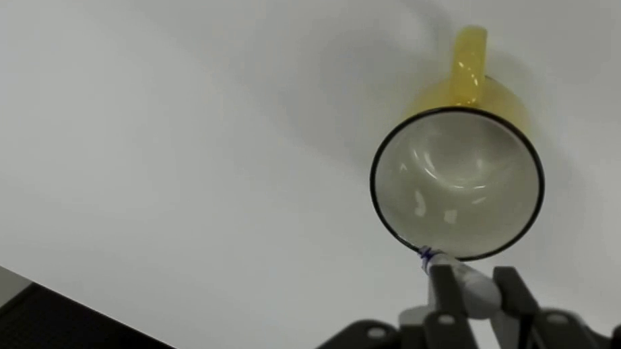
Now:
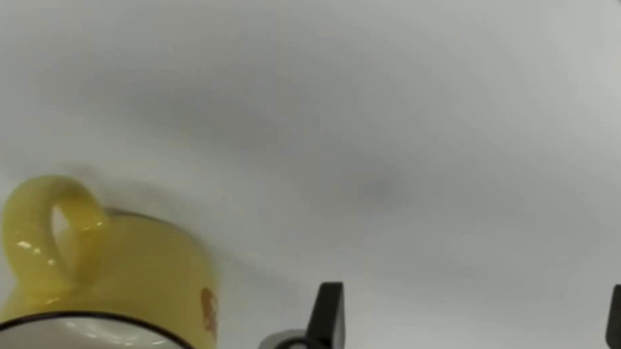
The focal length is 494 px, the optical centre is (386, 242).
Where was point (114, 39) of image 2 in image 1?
out of view
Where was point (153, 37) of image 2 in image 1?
out of view
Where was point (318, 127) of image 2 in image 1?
out of view
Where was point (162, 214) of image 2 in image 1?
[508, 80]
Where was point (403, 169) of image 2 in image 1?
out of view
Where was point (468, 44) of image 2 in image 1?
out of view
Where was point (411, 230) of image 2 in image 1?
out of view
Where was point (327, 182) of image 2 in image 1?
out of view
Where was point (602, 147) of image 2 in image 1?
out of view
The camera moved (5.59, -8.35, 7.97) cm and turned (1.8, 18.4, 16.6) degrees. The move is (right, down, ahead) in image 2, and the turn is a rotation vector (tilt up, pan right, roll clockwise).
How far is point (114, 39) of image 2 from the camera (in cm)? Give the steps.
Match in image 1: out of view, so can't triangulate
Depth by eye ≈ 20.1 cm
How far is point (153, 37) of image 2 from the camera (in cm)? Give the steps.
Match in image 1: out of view, so can't triangulate
Depth by eye ≈ 20.4 cm
